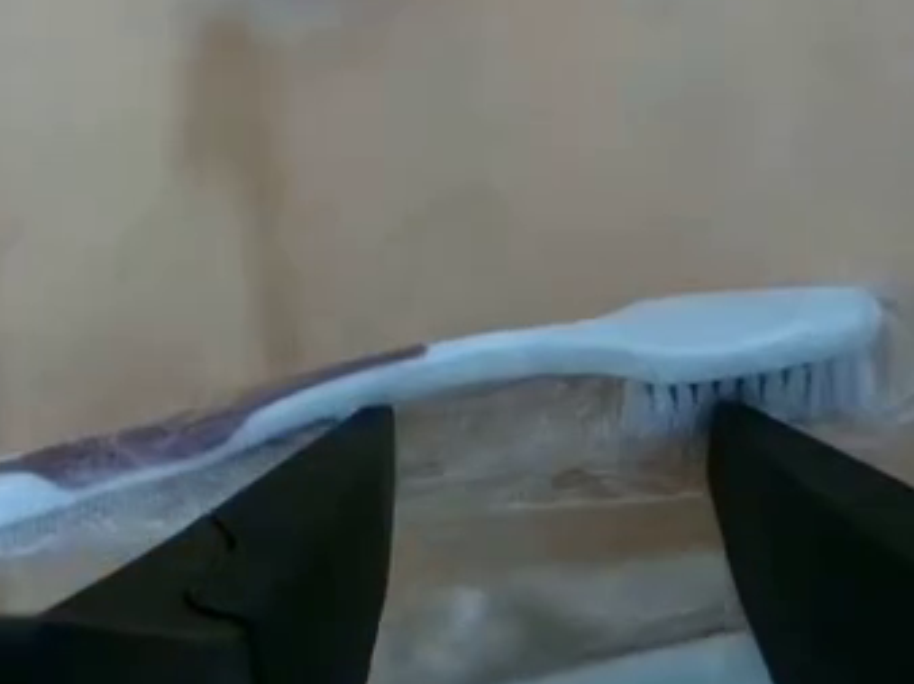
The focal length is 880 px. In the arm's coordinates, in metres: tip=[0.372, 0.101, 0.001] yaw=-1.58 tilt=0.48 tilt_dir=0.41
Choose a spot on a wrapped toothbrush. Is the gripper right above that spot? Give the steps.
Wrapped toothbrush: at (493, 363)
Spot straight below the gripper: (553, 440)
Gap right in the picture ~ -0.006 m
Gap up in the picture ~ 0.010 m
Picture right, in the arm's axes = (cos(yaw), sin(yaw)) = (cos(-1.58), sin(-1.58)) = (-0.009, -1.000)
Picture up, in the arm's axes = (-sin(yaw), cos(yaw)) = (1.000, -0.009)
Move = gap right * picture right + gap up * picture up = -0.006 * (-0.009, -1.000) + 0.010 * (1.000, -0.009) = (0.010, 0.006) m
Goal = tip + move = (0.372, 0.101) + (0.010, 0.006) = (0.382, 0.107) m
Length of the move = sqrt(0.010**2 + 0.006**2) = 0.012 m
Lined up (within 0.02 m)? 0.012 < 0.02, so yes
